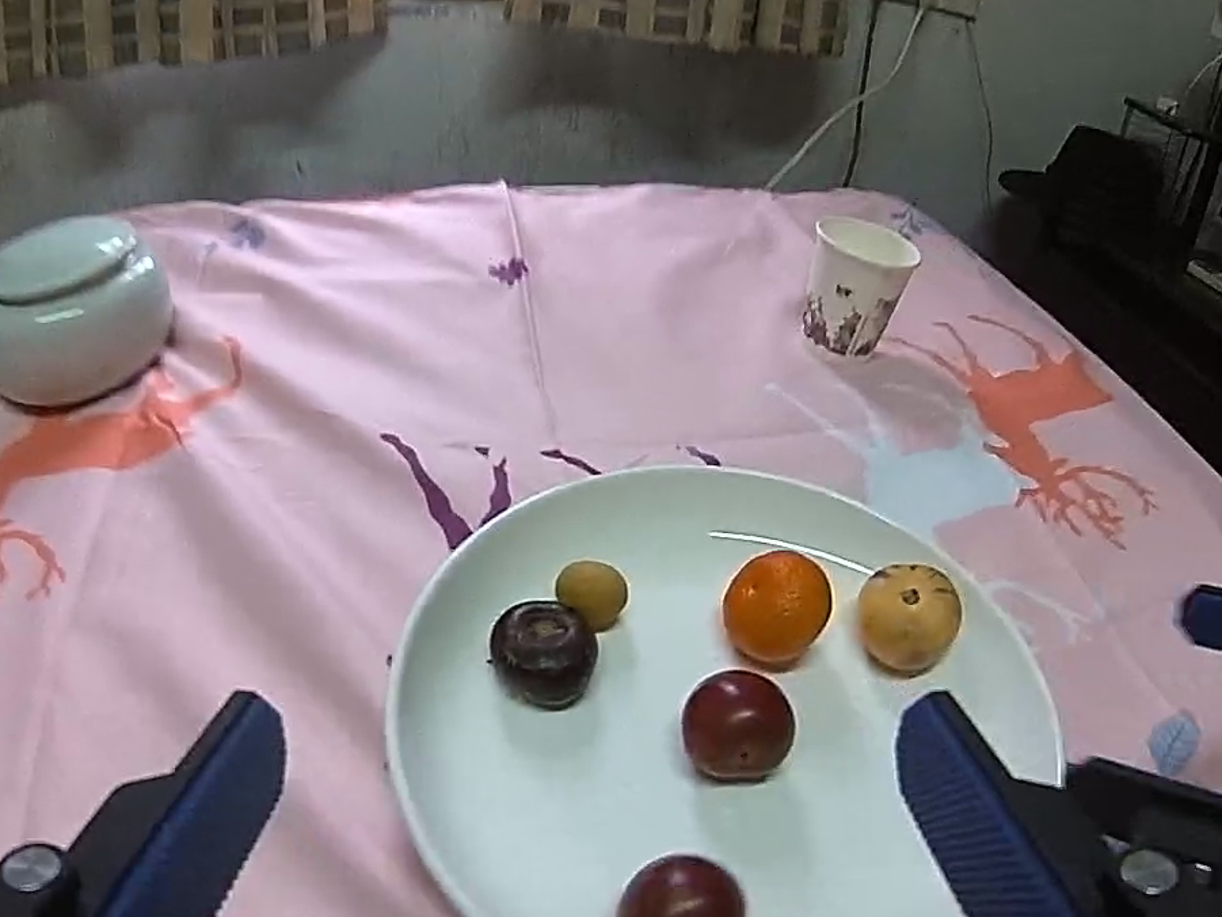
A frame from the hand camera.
Prompt: Which way does the dark purple fruit located at 544,653 slide in the picture if it's pulled away from the paper cup located at 860,286, right or left?
Response: left

Prompt: If a lid made to fit the pale green lidded jar located at 73,314 were put over the dark purple fruit located at 544,653, would it be too small?
Response: no

Prompt: Sweeping a vertical line from the image's left edge toward its right, would it reach the dark purple fruit located at 544,653 before the tan fruit located at 910,615?
Response: yes

Prompt: If you crop this photo from the bottom edge upward, is the tan fruit located at 910,615 the last of the two to be cut away, compared with the pale green lidded jar located at 73,314?
Response: no

Prompt: To touch the dark purple fruit located at 544,653, would the camera have to travel farther than the paper cup located at 860,286 is from it?
Response: no

